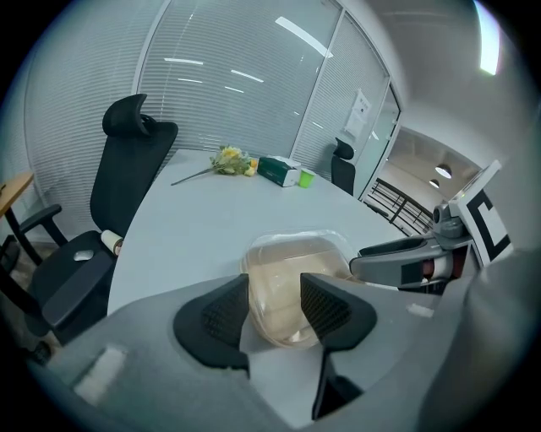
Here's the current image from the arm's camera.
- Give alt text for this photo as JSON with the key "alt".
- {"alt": "Wrist-camera view of a gripper over a white table in an office, with a clear plastic container, flowers and a green box."}
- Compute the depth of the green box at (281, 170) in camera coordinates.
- Approximately 468 mm.
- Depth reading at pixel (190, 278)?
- Approximately 136 mm.
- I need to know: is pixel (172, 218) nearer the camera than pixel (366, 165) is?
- Yes.
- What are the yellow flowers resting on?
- The yellow flowers are resting on the white table.
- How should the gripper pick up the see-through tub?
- Grip it gently by its rim or one side wall, since thin plastic can bend if squeezed hard.
